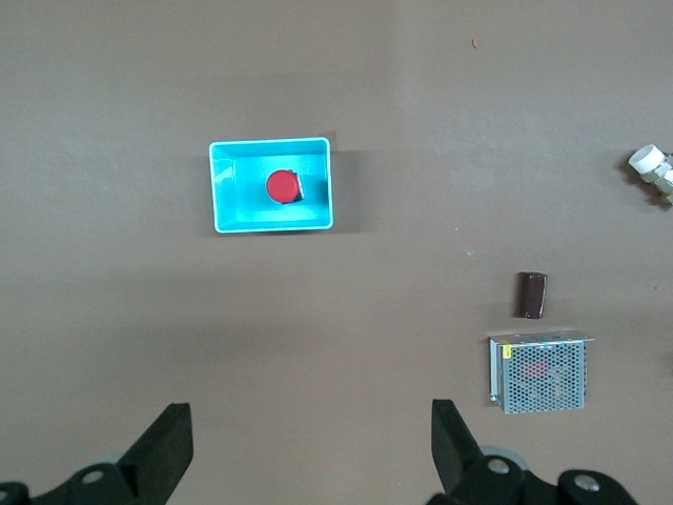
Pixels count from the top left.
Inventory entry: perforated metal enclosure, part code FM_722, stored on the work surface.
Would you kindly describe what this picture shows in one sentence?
A camera looks down on a plain greyish-brown surface with a few scattered objects, while black gripper parts reach in from the bottom edge.
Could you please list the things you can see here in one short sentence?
I can see a blue tray holding a red-topped object, a perforated metal box, a dark cylinder, a white-capped item and two black gripper parts.
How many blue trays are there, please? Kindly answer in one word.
One
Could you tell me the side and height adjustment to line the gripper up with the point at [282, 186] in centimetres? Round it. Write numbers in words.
Left: six centimetres / up: twelve centimetres.
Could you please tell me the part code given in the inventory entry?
Part code FM_722
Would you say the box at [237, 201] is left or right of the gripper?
Left.
